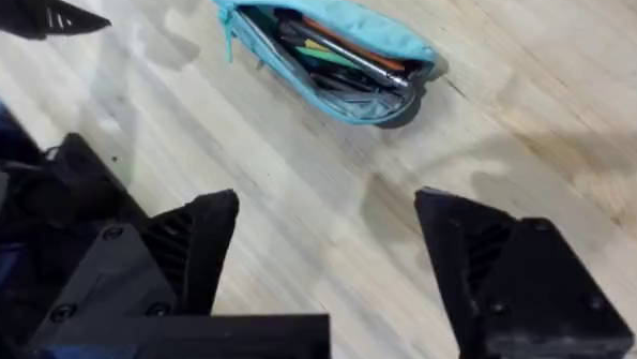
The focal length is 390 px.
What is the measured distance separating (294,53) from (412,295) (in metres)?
0.28

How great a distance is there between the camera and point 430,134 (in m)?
0.39

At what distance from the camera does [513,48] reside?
360 mm

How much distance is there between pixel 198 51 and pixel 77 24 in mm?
151

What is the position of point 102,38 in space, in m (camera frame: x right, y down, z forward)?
(-0.298, -0.195, 0.539)

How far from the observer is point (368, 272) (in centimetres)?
43.0

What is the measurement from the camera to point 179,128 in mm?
504

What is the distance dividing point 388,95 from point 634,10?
21.6cm

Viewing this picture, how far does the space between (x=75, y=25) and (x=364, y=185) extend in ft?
1.03

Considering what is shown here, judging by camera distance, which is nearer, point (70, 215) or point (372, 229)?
point (372, 229)

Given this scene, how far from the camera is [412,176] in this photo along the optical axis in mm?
404

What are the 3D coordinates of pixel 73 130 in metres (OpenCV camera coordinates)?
(-0.356, -0.072, 0.571)

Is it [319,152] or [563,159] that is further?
[319,152]

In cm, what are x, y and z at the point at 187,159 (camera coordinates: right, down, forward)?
(-16.7, -2.6, 50.3)

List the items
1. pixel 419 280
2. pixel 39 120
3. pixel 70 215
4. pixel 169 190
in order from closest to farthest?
pixel 419 280, pixel 70 215, pixel 169 190, pixel 39 120

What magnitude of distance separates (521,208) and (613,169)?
81 mm

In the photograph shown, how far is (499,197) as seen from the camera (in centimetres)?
37.6

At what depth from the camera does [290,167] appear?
45.3cm

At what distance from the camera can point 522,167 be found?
1.202 feet

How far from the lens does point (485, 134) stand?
1.231 feet

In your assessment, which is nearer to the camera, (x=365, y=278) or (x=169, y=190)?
(x=365, y=278)

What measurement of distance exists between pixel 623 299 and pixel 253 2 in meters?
0.42

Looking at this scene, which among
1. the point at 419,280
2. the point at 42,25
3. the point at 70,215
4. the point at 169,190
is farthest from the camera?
the point at 169,190
